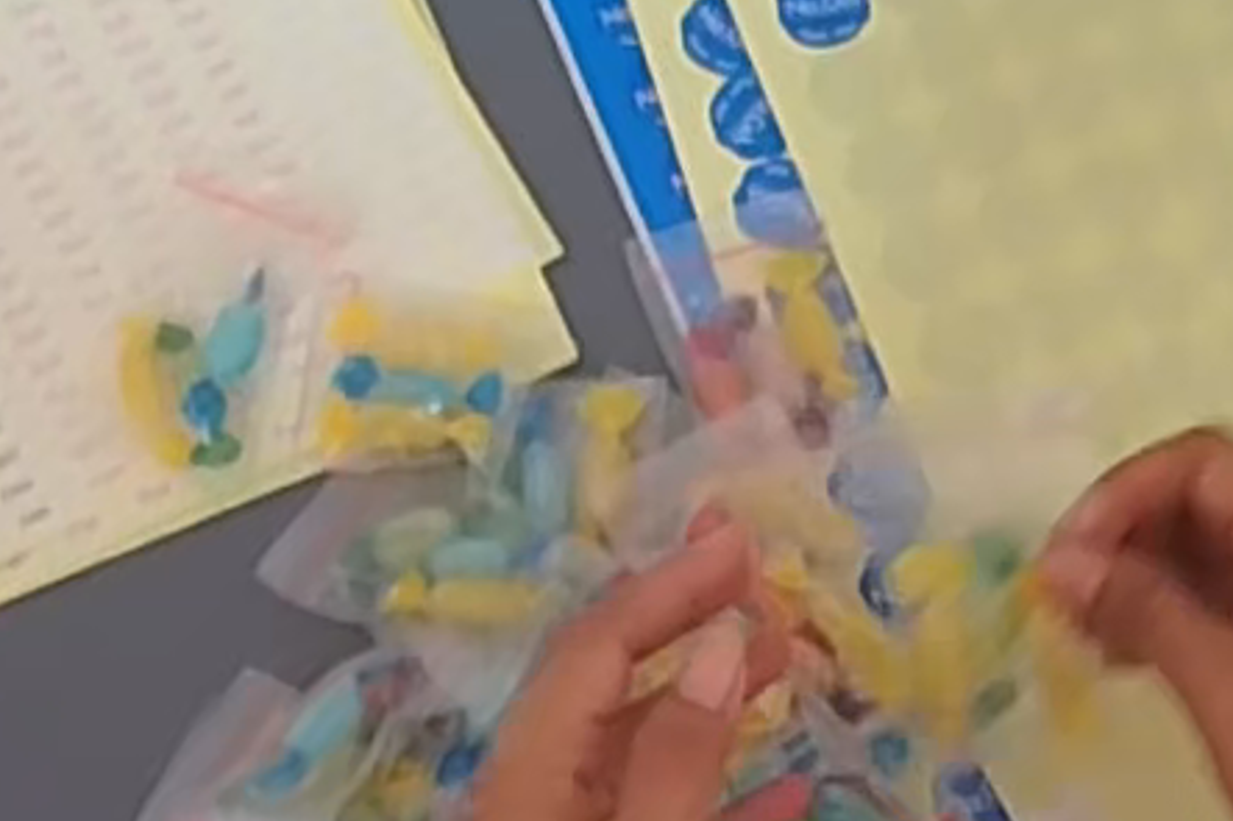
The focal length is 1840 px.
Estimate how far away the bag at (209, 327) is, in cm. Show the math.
Endpoints: (197, 169), (197, 477)
True span ≈ 8.8 cm
Apparent span = 477 - 169 = 308 px
Depth = focal length × true span / apparent span = 1840 × 8.8 / 308 = 52.6 cm
